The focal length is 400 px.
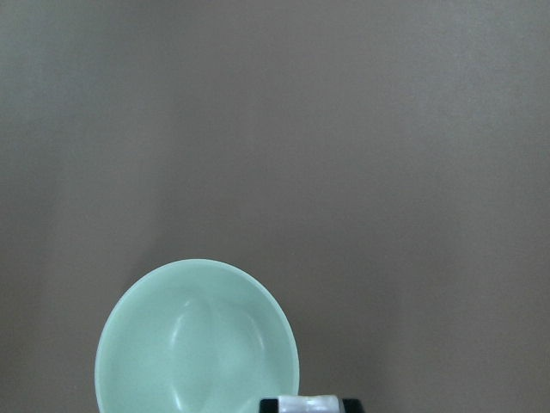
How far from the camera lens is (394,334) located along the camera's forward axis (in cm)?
28.0

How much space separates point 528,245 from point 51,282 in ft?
1.249

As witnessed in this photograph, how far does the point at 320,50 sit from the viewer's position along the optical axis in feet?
1.120

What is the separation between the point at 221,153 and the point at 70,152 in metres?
0.151

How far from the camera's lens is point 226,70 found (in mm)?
357

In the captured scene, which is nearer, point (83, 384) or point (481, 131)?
point (481, 131)

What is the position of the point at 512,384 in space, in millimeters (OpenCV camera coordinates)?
(155, 117, 259)

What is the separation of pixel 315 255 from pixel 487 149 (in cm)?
15.0

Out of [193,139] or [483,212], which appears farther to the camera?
[193,139]

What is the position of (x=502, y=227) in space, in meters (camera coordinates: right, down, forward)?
(0.160, 0.016, 0.281)

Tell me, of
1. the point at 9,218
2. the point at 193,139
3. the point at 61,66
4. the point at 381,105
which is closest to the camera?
the point at 381,105

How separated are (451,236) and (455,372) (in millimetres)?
92

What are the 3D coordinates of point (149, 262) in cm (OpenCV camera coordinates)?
(-10.5, 4.8, 33.2)

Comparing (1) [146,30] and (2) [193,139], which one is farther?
(1) [146,30]

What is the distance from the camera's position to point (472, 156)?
0.296 m

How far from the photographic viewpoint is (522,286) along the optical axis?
0.270 m

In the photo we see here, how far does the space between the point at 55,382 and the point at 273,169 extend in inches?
9.86

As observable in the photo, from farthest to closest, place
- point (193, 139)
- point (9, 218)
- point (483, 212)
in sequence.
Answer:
1. point (9, 218)
2. point (193, 139)
3. point (483, 212)

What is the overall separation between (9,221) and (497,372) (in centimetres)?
42.2

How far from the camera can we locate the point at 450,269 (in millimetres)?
282

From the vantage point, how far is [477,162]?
11.59 inches

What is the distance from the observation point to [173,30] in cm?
37.9

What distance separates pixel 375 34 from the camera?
1.095 feet
